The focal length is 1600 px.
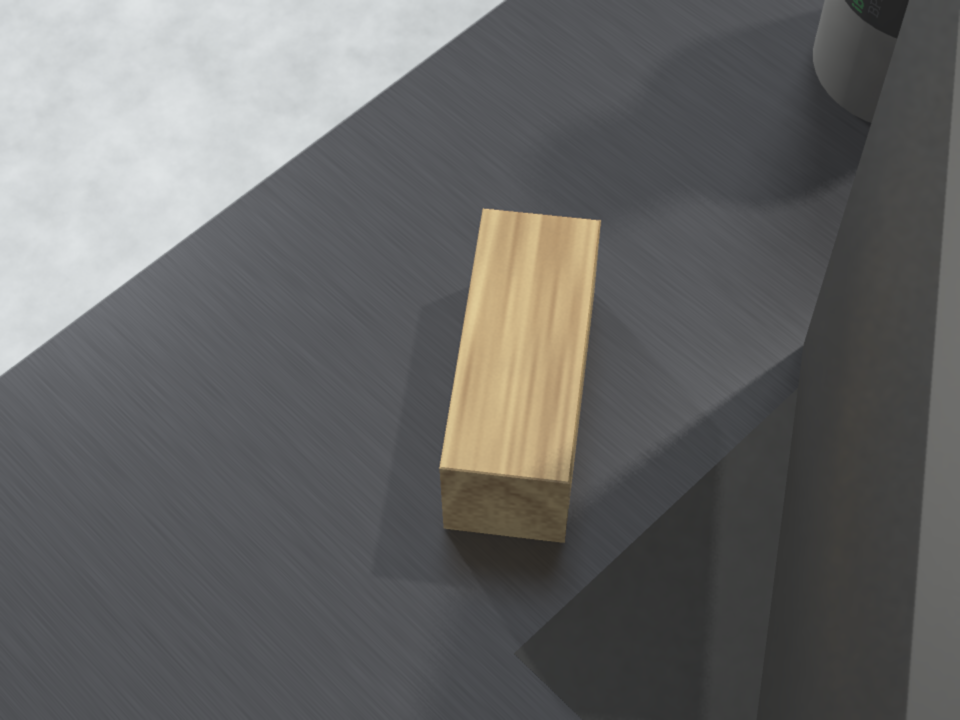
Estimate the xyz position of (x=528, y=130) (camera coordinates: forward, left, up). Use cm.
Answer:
(52.3, -1.6, 7.5)

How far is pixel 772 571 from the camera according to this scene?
44.1 cm

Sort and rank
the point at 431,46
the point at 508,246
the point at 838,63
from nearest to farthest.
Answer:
the point at 508,246 → the point at 838,63 → the point at 431,46

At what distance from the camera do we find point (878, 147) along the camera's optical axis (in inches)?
14.40

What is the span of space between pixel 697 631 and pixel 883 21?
0.20 m

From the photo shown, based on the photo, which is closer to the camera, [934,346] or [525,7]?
[934,346]

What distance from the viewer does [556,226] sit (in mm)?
458

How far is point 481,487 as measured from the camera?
42.4cm

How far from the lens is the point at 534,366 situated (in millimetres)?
433

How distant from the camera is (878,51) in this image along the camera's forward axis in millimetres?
498

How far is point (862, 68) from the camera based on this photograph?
19.99 inches

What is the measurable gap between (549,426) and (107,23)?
1.09m

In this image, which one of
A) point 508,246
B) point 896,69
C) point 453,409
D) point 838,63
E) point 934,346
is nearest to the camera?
point 934,346

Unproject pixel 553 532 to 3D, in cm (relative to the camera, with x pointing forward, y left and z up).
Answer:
(44.2, -2.0, -4.8)

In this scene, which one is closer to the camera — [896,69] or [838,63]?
[896,69]

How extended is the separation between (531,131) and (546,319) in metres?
0.10

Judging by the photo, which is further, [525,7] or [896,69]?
[525,7]

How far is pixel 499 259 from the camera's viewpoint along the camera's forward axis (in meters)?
0.45

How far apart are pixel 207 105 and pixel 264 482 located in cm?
94.9

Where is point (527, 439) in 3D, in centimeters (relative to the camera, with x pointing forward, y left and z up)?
(42.2, -1.3, -2.1)

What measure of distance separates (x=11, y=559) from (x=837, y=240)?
0.797 feet

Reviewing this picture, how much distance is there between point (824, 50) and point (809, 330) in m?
0.11

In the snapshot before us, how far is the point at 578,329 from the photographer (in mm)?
439
